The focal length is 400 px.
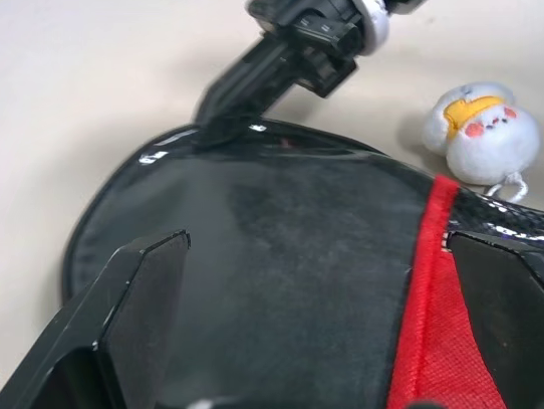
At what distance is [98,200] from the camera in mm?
210

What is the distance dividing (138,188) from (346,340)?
0.131m

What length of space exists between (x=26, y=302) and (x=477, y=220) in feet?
0.715

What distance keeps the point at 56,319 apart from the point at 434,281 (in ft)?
0.498

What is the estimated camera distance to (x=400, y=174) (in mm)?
211

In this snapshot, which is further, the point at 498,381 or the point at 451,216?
the point at 451,216

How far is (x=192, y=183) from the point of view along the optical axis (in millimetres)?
221

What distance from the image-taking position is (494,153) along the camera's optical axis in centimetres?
21.1

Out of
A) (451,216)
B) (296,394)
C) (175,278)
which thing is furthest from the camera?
(451,216)

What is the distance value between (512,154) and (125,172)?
21.1 centimetres

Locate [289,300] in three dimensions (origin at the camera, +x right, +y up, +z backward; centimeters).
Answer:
(0.8, -4.2, -17.3)

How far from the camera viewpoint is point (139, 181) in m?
0.217

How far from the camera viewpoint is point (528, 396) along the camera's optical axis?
69mm

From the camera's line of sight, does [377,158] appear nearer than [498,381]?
No

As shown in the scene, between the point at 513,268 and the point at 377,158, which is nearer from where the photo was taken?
the point at 513,268

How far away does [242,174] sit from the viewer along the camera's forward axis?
0.733 ft

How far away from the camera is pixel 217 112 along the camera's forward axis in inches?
8.78

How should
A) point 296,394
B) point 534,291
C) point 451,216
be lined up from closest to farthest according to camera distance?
point 534,291 → point 296,394 → point 451,216

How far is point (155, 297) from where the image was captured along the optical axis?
0.079 meters

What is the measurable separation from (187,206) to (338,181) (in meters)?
0.082

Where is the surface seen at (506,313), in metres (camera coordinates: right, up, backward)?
(0.047, -0.022, -0.077)

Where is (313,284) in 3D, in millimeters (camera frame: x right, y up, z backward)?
(19, -36, -177)
